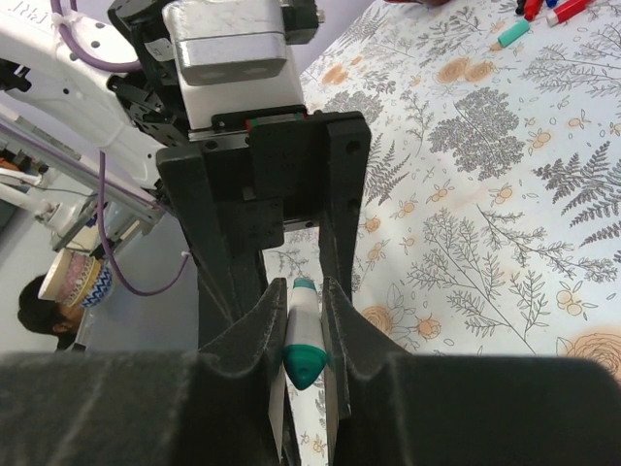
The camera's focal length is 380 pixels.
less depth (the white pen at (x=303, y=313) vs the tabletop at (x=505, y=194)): The white pen.
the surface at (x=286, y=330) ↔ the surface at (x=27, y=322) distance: 154cm.
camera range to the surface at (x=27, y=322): 129cm.
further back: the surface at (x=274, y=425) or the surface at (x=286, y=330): The surface at (x=286, y=330).
